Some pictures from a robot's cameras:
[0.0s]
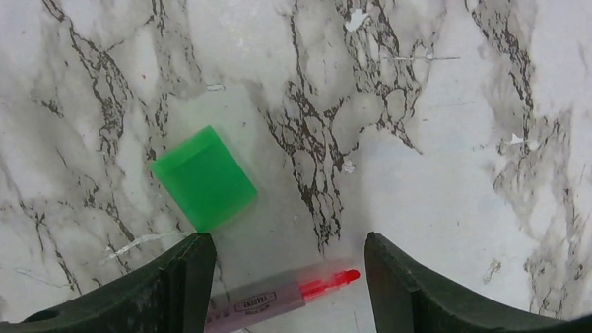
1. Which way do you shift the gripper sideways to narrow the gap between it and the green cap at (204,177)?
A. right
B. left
B
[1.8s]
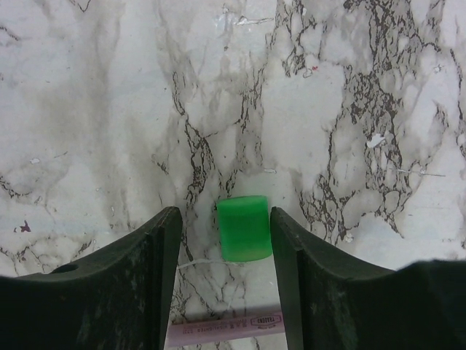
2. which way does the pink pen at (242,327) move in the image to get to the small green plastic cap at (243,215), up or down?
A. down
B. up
B
